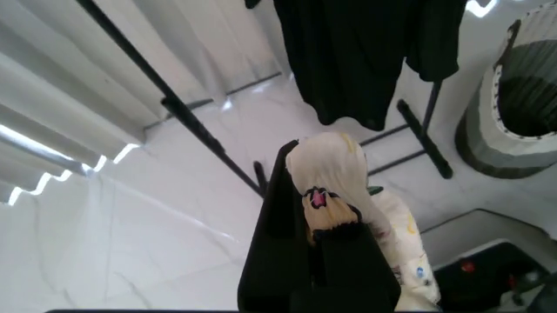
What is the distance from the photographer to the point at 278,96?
1.547 metres

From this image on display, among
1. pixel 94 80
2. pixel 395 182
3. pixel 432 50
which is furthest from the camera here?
pixel 94 80

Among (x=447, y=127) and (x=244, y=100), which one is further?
(x=244, y=100)

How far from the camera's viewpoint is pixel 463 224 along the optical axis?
0.805m

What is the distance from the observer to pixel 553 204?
986 millimetres

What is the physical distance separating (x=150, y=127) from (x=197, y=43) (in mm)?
621

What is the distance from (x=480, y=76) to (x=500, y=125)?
2.383ft

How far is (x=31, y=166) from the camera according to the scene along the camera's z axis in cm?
158.7

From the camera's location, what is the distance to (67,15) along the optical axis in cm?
111.0

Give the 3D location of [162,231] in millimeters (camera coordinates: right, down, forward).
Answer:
(-557, 362, 1364)

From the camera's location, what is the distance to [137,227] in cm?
141.2

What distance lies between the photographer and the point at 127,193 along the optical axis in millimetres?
1521

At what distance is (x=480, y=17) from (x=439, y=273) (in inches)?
52.63

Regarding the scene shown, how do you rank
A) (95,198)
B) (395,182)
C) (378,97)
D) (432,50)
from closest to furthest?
(432,50) < (378,97) < (395,182) < (95,198)

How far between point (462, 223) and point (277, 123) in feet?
3.035

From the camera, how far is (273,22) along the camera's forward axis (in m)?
1.325

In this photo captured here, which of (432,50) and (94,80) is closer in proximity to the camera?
(432,50)

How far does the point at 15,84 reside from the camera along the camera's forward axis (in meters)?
1.163

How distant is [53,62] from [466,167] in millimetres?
1793

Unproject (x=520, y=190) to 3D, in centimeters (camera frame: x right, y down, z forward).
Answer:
(89.9, 12.4, 103.3)

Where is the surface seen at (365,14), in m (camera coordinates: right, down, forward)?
(0.167, -0.272, 0.532)

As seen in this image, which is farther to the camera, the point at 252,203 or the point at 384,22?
the point at 252,203

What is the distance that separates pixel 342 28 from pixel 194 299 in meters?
1.153
